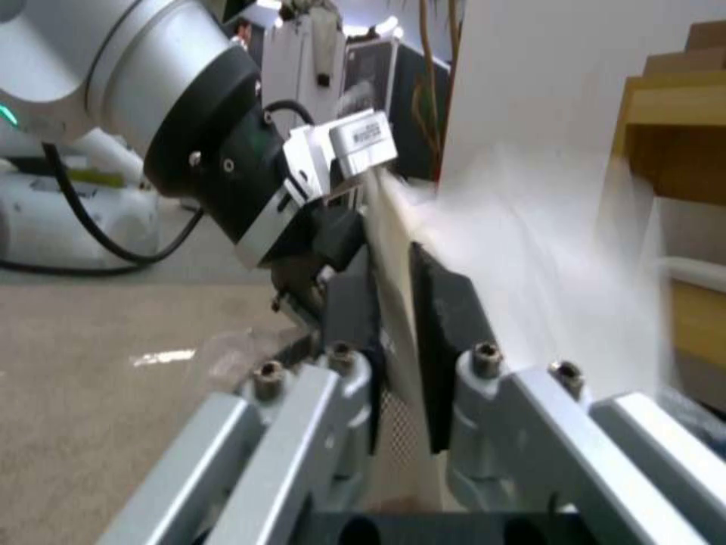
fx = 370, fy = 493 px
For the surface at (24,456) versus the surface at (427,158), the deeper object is the surface at (427,158).
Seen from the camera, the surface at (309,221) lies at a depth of 7.4 inches.
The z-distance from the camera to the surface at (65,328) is 41.7 inches.
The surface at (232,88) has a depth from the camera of 6.8 inches.
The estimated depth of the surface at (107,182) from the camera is 58.4 inches.
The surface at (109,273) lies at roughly 59.4 inches from the camera.
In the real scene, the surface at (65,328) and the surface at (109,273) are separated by 19.7 inches, point to point.
